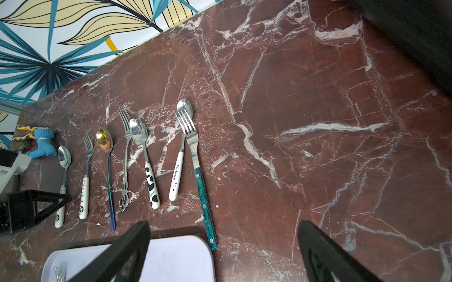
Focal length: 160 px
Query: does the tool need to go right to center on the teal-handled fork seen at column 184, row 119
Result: no
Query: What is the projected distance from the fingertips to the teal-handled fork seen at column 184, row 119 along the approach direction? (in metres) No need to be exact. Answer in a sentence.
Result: The forward distance from the fingertips along the gripper's axis to the teal-handled fork seen at column 184, row 119 is 0.22 m.
